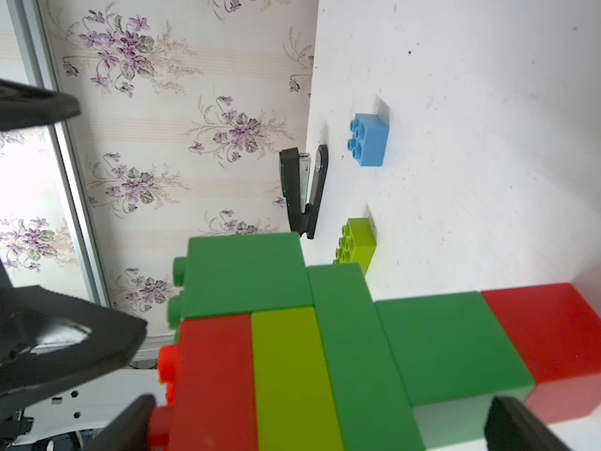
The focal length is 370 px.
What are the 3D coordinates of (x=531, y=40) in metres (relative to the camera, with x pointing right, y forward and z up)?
(0.093, 0.139, 0.069)

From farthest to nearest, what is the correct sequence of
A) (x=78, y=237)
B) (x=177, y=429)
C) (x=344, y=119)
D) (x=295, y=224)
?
(x=78, y=237) → (x=295, y=224) → (x=344, y=119) → (x=177, y=429)

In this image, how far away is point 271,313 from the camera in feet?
0.341

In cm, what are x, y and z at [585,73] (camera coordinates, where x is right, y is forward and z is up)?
(9.7, 11.8, 4.8)

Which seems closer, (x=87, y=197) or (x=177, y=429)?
(x=177, y=429)

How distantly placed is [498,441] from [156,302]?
83.9cm

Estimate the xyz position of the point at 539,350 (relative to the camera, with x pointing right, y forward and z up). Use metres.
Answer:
(0.071, 0.107, -0.034)

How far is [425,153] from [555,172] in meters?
0.093

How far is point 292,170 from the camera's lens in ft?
1.644

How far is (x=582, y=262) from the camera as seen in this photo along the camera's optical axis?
12.3 centimetres

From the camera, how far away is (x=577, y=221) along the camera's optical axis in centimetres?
12.4

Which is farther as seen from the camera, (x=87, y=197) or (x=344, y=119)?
(x=87, y=197)

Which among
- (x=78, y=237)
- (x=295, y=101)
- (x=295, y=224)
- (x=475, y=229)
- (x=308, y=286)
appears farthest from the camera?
(x=78, y=237)

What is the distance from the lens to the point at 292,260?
4.69 inches

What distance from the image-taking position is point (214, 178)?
70.6 centimetres

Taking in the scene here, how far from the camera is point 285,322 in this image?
0.103 meters

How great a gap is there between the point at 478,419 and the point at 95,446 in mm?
96

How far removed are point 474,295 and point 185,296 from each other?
90 mm

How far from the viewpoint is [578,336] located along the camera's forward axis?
111 mm

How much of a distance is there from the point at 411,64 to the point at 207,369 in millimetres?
214

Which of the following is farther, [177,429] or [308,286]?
[308,286]

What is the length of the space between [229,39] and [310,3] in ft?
0.463

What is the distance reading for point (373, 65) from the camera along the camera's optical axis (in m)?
0.296
